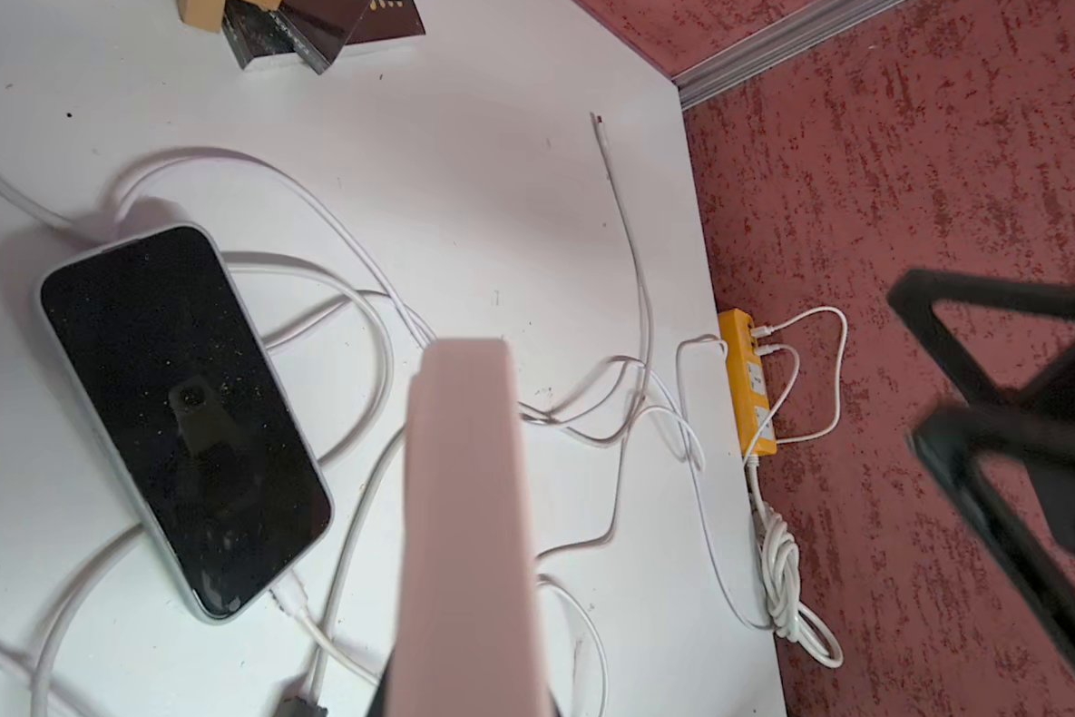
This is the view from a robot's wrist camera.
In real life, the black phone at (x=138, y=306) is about 15 centimeters long.
